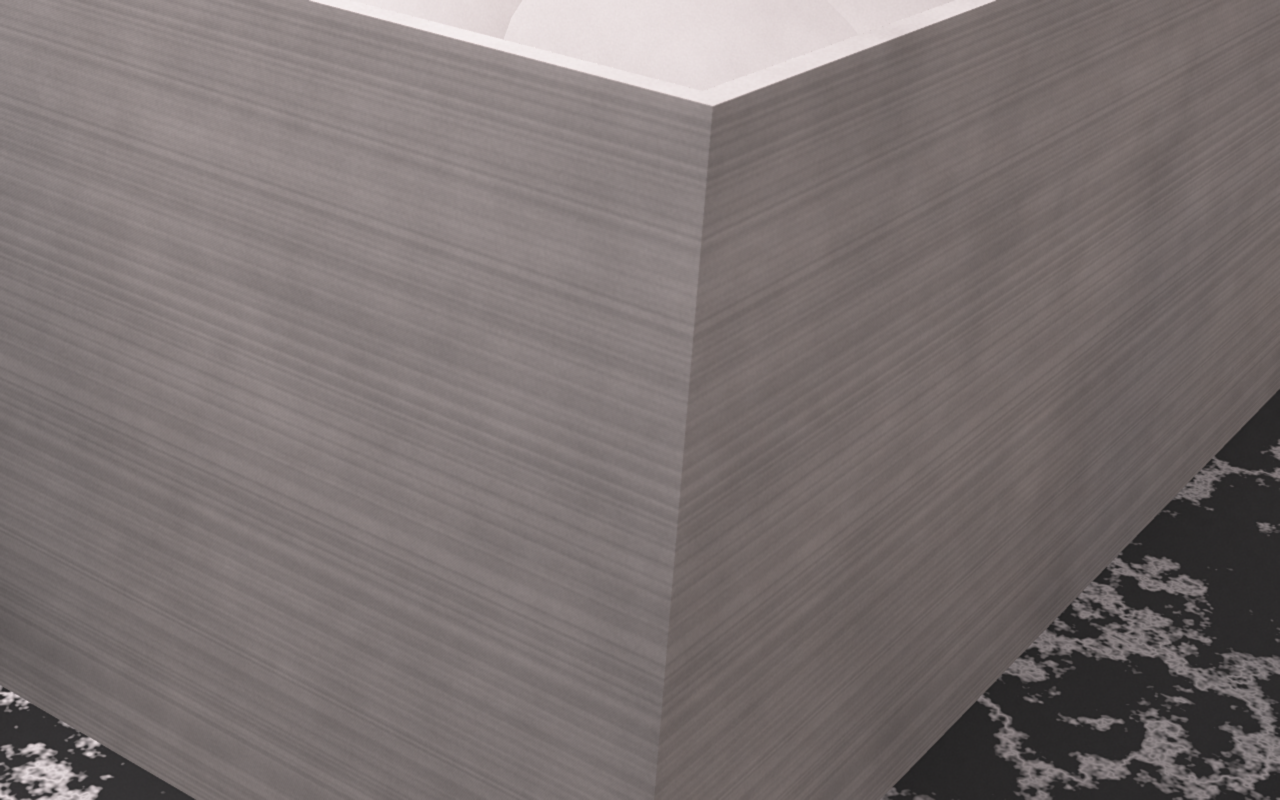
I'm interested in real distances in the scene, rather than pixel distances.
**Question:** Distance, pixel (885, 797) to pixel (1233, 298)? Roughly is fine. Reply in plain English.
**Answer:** Somewhere around 256 mm.

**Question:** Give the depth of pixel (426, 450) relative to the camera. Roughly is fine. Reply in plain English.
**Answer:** Looks like 384 mm.

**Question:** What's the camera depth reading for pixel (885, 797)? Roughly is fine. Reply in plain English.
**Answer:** About 499 mm.

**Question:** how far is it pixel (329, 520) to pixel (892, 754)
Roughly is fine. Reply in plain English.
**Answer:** Somewhere around 176 mm.

